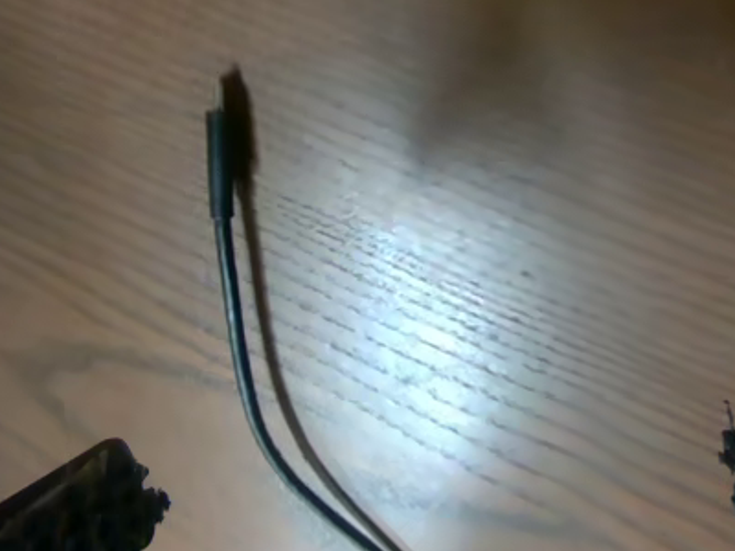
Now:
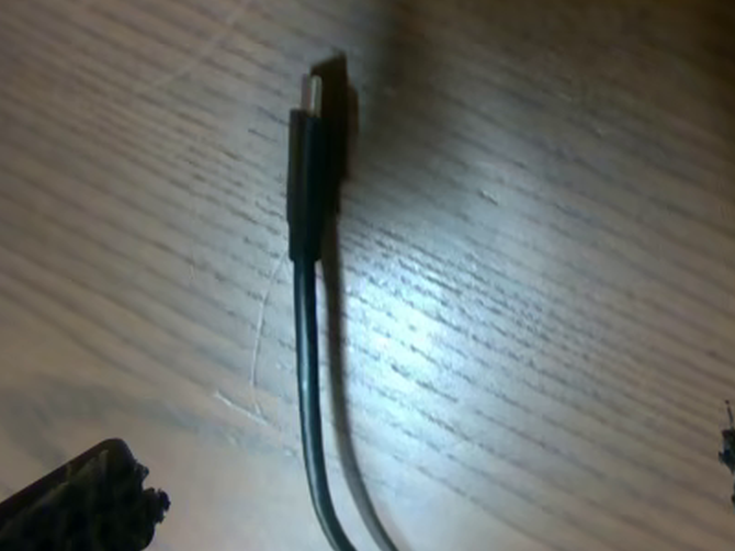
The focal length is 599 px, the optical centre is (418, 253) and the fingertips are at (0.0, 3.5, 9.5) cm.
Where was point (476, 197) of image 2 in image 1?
[339, 164]
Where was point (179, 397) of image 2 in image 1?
[149, 346]
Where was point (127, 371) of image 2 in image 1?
[110, 328]
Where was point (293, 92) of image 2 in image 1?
[209, 97]
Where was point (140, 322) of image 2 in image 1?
[117, 285]
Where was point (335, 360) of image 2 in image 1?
[260, 305]
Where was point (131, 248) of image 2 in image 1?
[107, 227]
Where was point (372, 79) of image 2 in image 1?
[259, 83]
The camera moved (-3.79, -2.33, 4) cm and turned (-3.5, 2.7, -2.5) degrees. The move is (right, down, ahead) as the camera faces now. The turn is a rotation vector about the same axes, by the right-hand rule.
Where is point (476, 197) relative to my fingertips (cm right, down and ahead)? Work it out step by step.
In image 1: (339, 164)
Lens distortion: small
Corrected for the turn = (339, 164) rotated by (3.5, -2.7, 2.5) degrees = (314, 121)
Parallax in x = 314 − 476 = -162 px
Pixels from centre = 314 − 418 = -104 px
Depth = (focal length × move right − pixels from centre × move ahead) / parallax = (599 × (-3.79) − (-104) × 4) / (-162) = (-2270.21 − (-416)) / (-162) = -1854.21 / (-162) = 11.4 cm
Right of the camera = (x − centre x) × depth / focal length = (476 − 418) × 11.4 / 599 = 1.1 cm
Down from the camera = (y − centre y) × depth / focal length = (197 − 253) × 11.4 / 599 = -1.1 cm
From the fingertips = (right, down, depth) − fingertips = (1.1, -1.1, 11.4) − (0.0, 3.5, 9.5) = (1.1, -4.6, 1.9) cm
Between the fingers? no
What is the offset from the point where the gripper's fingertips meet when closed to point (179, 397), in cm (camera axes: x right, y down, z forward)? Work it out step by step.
In image 1: (149, 346)
Lens distortion: small
Corrected for the turn = (149, 346) rotated by (3.5, -2.7, 2.5) degrees = (113, 298)
Parallax in y = 298 − 397 = -99 px
Pixels from centre = 298 − 253 = 45 px
Depth = (focal length × move down − pixels from centre × move ahead) / parallax = (599 × (-2.33) − 45 × 4) / (-99) = (-1395.67 − 180) / (-99) = -1575.67 / (-99) = 15.9 cm
Right of the camera = (x − centre x) × depth / focal length = (179 − 418) × 15.9 / 599 = -6.3 cm
Down from the camera = (y − centre y) × depth / focal length = (397 − 253) × 15.9 / 599 = 3.8 cm
From the fingertips = (right, down, depth) − fingertips = (-6.3, 3.8, 15.9) − (0.0, 3.5, 9.5) = (-6.3, 0.3, 6.4) cm
Between the fingers? no
